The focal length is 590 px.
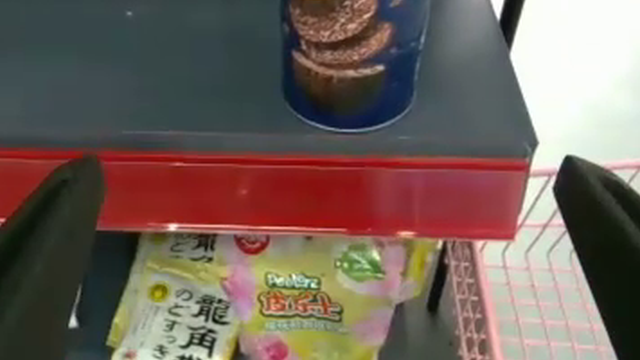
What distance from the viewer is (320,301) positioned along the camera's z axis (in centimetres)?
52.9

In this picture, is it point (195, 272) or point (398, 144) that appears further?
point (195, 272)

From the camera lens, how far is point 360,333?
545 mm

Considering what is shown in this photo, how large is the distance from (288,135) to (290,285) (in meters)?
0.285

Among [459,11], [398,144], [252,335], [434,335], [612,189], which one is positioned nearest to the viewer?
[612,189]

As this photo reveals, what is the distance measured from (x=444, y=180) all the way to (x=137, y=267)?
51.1 centimetres

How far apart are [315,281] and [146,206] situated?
270 mm

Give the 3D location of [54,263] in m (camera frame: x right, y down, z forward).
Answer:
(-0.044, 0.014, 0.093)

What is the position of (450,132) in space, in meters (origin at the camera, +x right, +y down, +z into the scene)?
(0.058, -0.021, 0.270)

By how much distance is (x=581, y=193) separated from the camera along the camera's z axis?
0.117m

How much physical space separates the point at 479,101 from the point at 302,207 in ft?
0.322

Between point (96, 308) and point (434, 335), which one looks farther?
point (434, 335)

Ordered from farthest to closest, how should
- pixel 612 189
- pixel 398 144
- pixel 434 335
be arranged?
pixel 434 335, pixel 398 144, pixel 612 189

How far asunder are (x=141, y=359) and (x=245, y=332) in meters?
0.125

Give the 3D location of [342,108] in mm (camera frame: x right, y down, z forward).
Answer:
(9, -31, 262)

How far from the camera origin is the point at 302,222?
0.277 m

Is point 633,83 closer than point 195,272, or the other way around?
point 195,272

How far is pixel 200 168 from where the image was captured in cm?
26.7

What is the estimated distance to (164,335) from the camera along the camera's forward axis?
24.54 inches

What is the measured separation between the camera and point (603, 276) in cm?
10.7

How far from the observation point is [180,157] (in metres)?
0.266

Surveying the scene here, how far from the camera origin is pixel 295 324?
0.550m

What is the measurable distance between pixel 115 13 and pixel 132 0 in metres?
0.017
